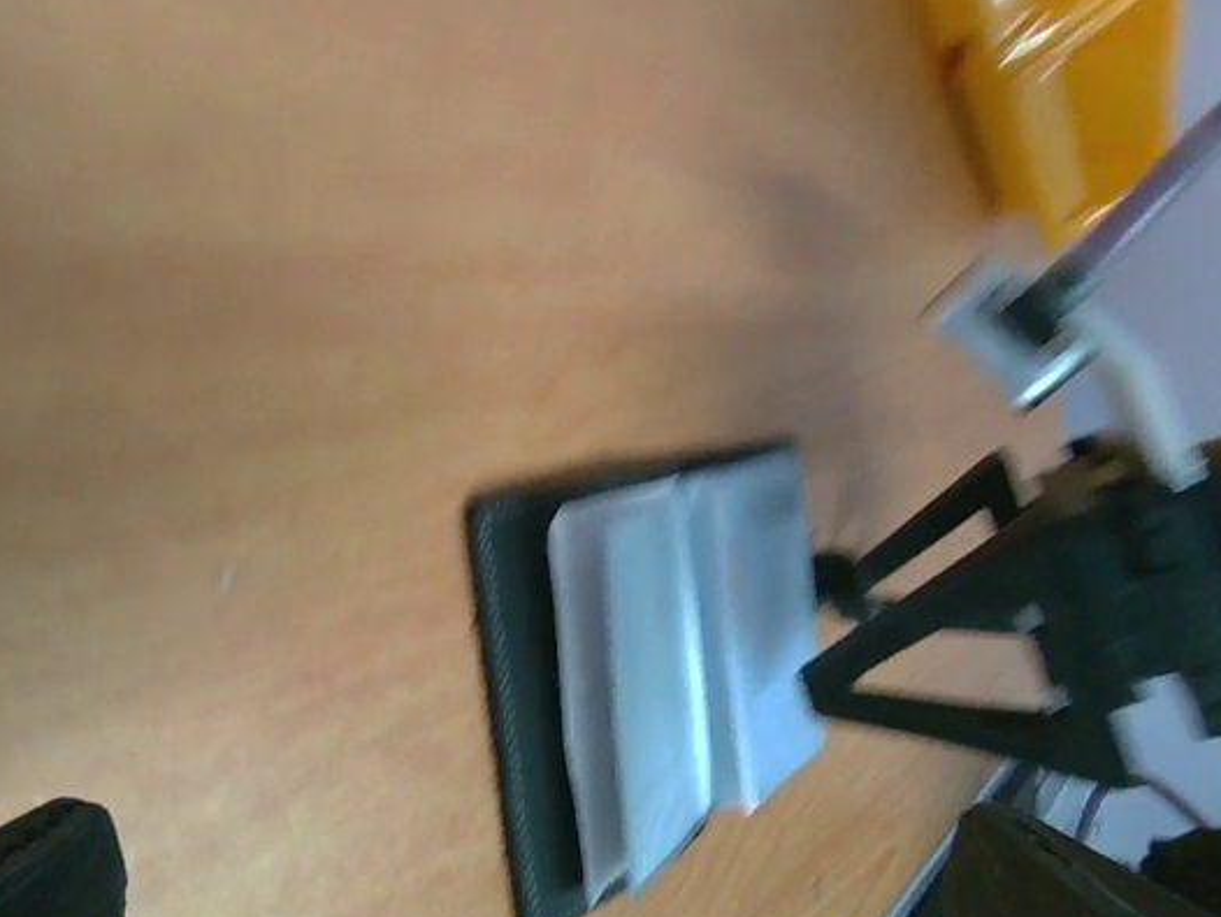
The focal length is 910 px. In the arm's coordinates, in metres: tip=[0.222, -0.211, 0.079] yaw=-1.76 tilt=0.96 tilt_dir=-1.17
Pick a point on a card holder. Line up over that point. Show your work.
Card holder: at (662, 669)
Spot straight below the gripper: (165, 742)
Error right in the image ≈ 0.126 m
Error up in the image ≈ 0.002 m
Image right, in the arm's axes = (cos(yaw), sin(yaw)) = (cos(-1.76), sin(-1.76)) = (-0.188, -0.982)
Image up, in the arm's axes = (-sin(yaw), cos(yaw)) = (0.982, -0.188)
Move = error right × image right + error up × image up = 0.126 × (-0.188, -0.982) + 0.002 × (0.982, -0.188) = (-0.022, -0.124) m
New position = tip + move = (0.222, -0.211) + (-0.022, -0.124) = (0.200, -0.335) m
Length of the move = √((-0.022)² + (-0.124)²) = 0.126 m
Lined up already (within 0.02 m)? 0.126 ≥ 0.02, so no
